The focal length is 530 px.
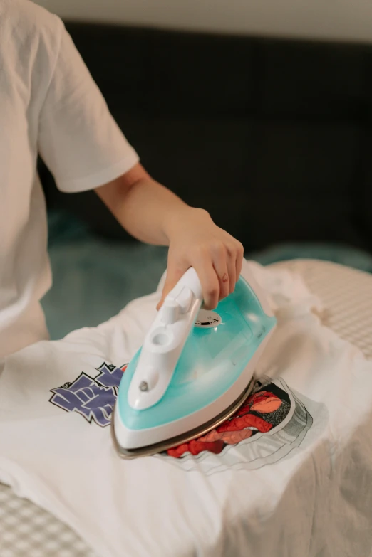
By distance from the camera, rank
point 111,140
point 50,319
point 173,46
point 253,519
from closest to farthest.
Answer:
point 253,519, point 111,140, point 50,319, point 173,46

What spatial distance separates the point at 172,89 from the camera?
1.15 metres

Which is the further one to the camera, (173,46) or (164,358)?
(173,46)

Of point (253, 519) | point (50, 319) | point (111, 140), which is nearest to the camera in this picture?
point (253, 519)

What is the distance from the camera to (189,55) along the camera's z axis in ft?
3.69

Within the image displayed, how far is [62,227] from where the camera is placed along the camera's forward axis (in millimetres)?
1198

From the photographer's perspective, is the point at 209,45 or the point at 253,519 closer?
the point at 253,519

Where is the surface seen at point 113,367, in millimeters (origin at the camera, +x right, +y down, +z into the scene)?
(-77, 95, 558)

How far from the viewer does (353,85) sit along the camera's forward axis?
4.07 feet

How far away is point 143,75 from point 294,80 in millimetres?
349

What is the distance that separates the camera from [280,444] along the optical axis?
0.47 meters

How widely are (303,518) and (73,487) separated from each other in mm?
199

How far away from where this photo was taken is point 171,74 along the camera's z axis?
1.13 meters

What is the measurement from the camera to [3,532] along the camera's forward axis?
384 mm

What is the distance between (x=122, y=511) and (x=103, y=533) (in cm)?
2

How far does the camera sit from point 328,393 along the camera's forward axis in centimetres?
55

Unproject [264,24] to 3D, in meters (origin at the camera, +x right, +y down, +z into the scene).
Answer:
(0.17, -0.55, 1.13)

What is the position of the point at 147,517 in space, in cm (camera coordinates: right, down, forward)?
(-3, 18, 39)

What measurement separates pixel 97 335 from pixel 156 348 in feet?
0.62

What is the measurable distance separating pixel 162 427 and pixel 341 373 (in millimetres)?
232

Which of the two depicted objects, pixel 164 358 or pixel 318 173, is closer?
pixel 164 358

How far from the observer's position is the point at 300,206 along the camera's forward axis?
1.29m

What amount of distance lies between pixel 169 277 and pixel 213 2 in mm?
795
